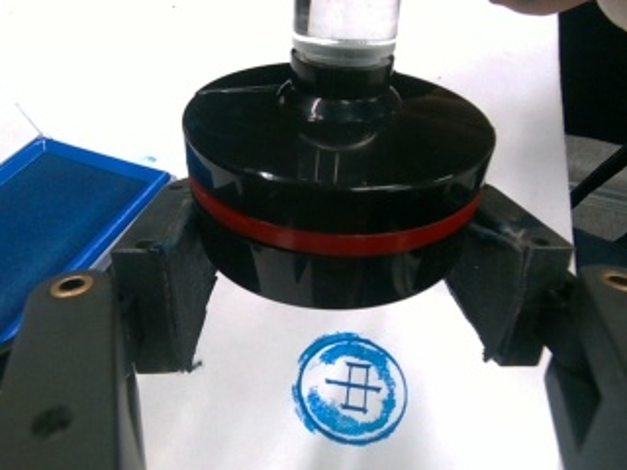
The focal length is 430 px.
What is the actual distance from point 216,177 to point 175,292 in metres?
0.02

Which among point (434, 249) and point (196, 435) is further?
point (196, 435)

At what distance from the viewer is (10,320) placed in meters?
0.15

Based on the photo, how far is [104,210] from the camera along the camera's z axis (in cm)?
19.4

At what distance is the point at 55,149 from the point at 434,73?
0.843 ft

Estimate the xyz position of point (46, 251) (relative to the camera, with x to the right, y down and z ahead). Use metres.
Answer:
(-0.114, 0.007, 0.178)

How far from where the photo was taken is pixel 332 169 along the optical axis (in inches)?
2.66

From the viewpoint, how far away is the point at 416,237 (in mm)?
71

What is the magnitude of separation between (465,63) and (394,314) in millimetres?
240

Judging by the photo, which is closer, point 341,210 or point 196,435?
point 341,210

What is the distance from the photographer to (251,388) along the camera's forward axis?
0.16 metres

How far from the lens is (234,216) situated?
7.2cm

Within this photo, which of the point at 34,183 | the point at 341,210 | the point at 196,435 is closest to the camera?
the point at 341,210

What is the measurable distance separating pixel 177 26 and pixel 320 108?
0.35 metres

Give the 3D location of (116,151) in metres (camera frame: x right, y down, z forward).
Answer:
(-0.116, -0.049, 0.246)

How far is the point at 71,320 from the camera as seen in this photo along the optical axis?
60 mm

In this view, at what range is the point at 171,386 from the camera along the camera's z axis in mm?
155

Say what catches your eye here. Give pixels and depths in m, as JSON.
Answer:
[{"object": "round black stamp", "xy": [339, 167], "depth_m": 0.068}]
